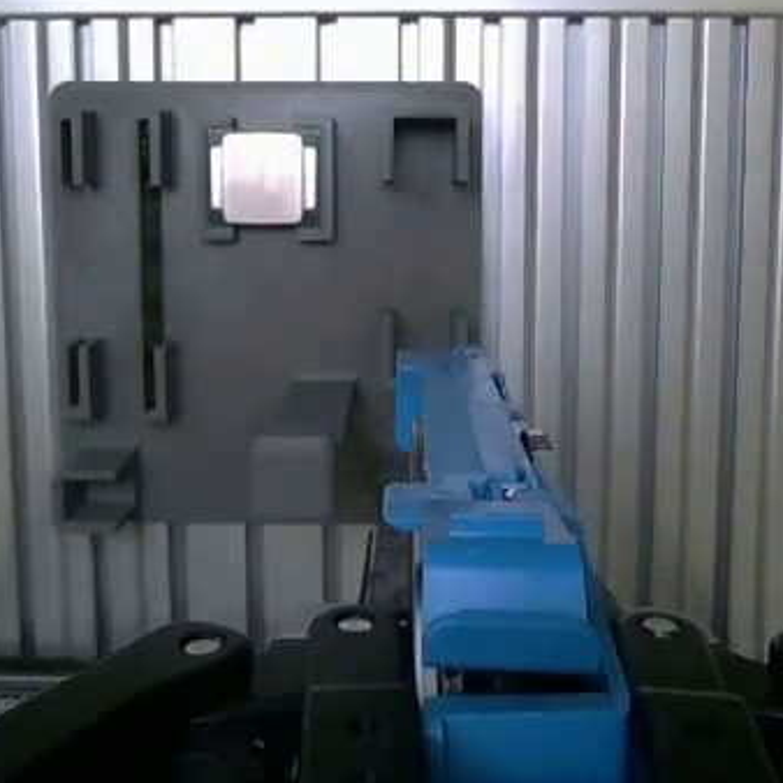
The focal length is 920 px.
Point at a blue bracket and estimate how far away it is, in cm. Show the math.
Position in the image: (510, 603)
Opposite edges: (415, 596), (589, 565)
Apparent span = sqrt((589 - 415)**2 + (596 - 565)**2) = 177 px
Physical span ~ 2.2 cm
Depth = focal length * physical span / apparent span = 920 * 2.2 / 177 = 11.4 cm
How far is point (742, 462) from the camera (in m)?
0.451
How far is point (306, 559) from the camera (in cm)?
45.6
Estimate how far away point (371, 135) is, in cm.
43.2
